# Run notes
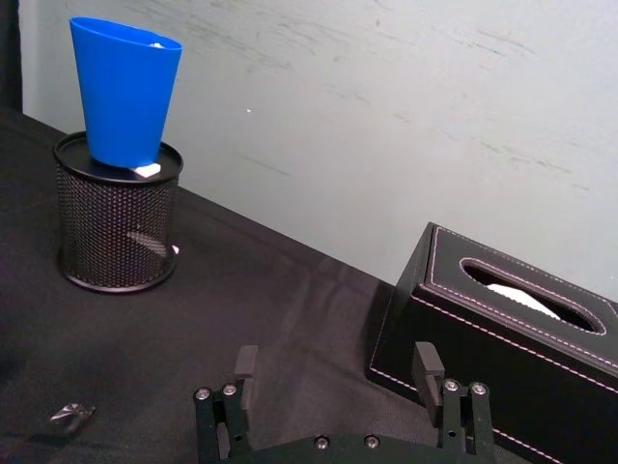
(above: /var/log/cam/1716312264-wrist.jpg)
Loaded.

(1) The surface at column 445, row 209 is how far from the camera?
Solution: It's 26.9 inches away.
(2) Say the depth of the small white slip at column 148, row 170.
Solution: 10.3 inches, roughly.
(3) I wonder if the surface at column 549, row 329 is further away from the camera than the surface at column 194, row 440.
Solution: Yes.
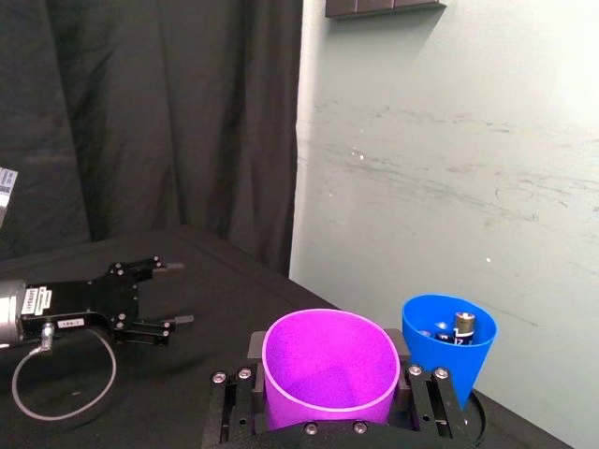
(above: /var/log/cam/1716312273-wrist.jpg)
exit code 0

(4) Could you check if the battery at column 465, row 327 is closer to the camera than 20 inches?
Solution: Yes.
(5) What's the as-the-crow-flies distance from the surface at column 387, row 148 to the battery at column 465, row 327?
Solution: Looks like 23.5 inches.
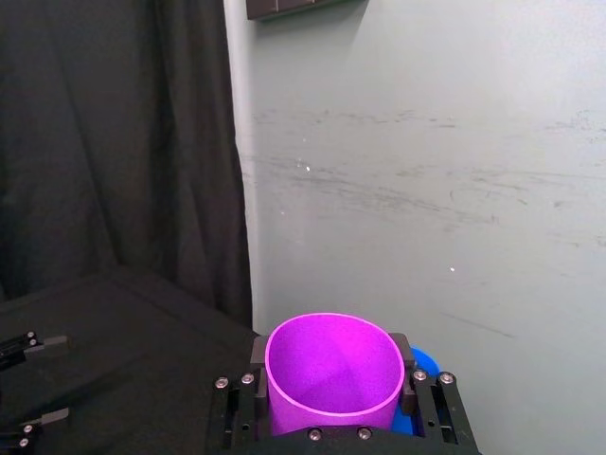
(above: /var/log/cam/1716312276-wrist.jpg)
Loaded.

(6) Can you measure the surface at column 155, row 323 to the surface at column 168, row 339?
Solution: That's roughly 2.2 inches.
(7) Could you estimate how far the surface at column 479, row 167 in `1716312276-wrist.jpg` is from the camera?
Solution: It's 22.0 inches away.
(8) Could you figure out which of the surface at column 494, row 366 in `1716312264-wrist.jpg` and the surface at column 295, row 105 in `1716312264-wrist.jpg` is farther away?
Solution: The more distant is the surface at column 295, row 105 in `1716312264-wrist.jpg`.
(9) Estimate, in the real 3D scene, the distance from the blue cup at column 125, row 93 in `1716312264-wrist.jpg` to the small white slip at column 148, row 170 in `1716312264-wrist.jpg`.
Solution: Approximately 2.1 inches.
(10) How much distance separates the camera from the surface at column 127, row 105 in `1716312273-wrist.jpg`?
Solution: Around 29.1 inches.
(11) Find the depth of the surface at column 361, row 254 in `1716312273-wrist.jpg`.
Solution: Close to 36.5 inches.
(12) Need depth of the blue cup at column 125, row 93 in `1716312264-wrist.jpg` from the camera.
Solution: Close to 8.8 inches.
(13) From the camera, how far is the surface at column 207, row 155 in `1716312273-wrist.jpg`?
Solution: Roughly 34.3 inches.
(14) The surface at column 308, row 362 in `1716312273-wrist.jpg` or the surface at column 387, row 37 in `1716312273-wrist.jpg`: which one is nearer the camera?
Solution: The nearer one is the surface at column 308, row 362 in `1716312273-wrist.jpg`.
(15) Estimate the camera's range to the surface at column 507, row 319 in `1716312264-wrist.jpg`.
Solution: Approximately 9.7 inches.
